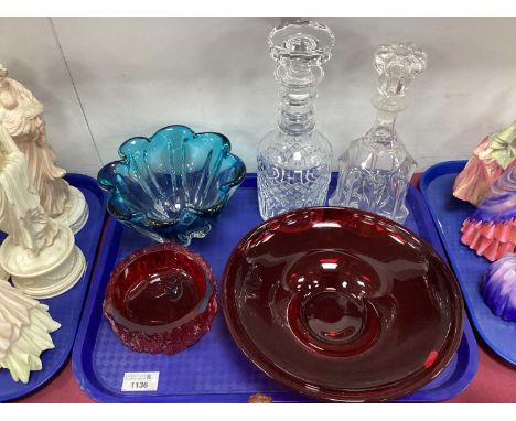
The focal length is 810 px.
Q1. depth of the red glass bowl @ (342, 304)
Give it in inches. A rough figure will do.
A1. 37 inches

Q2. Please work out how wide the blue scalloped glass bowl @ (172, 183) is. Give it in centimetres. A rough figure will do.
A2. 18 centimetres

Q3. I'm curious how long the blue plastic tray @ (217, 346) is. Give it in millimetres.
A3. 442 millimetres

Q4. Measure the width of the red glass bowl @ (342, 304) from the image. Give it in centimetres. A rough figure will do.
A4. 28 centimetres

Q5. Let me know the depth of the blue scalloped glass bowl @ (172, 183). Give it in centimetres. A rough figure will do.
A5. 106 centimetres

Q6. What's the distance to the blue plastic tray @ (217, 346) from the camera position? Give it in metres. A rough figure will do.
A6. 0.94 metres

